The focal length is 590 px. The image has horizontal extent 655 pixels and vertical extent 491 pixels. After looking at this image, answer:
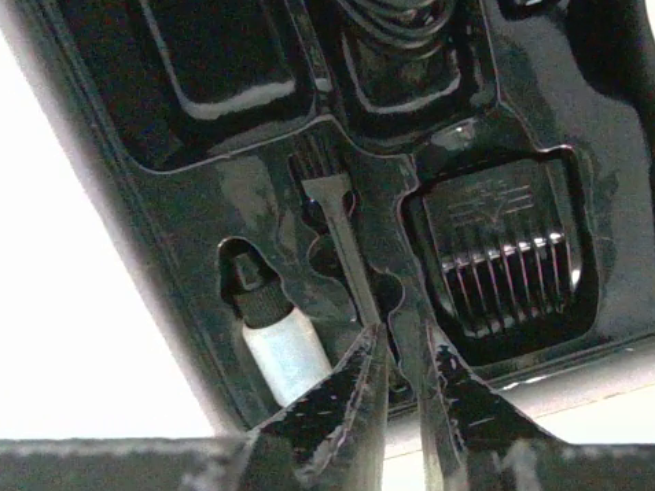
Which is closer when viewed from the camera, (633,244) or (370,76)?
(633,244)

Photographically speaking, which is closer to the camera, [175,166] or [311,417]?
[311,417]

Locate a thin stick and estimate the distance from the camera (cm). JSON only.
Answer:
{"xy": [337, 218], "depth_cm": 16.8}

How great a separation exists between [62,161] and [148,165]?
0.020m

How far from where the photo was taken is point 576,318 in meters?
0.177

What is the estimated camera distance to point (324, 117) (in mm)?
161

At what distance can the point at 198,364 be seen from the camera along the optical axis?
0.183 meters

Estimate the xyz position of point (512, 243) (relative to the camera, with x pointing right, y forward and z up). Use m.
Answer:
(0.057, 0.176, 0.001)

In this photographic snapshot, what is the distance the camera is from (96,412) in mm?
259

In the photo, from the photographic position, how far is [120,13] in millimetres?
190

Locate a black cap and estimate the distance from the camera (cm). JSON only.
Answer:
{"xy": [261, 302], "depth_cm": 17.9}

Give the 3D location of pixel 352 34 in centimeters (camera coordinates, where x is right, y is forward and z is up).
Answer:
(0.8, 18.0, 6.3)

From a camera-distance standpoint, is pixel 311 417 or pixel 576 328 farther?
pixel 576 328

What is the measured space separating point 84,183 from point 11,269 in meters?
0.098

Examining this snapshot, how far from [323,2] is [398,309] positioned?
0.300 ft

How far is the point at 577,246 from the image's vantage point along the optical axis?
170mm

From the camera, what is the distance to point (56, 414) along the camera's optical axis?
26.1 centimetres

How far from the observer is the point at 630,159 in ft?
0.518

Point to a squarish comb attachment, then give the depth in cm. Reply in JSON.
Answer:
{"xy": [504, 259], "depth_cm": 17.7}

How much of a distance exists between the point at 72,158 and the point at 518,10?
0.120m
